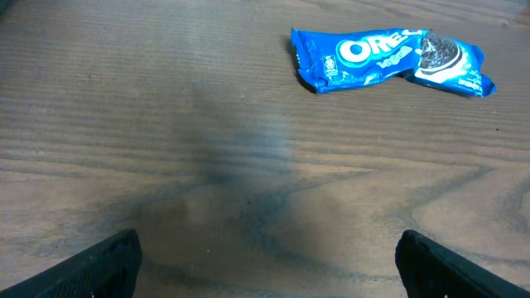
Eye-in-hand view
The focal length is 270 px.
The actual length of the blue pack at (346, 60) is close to 10.6 centimetres.
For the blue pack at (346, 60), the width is 4.7 centimetres.
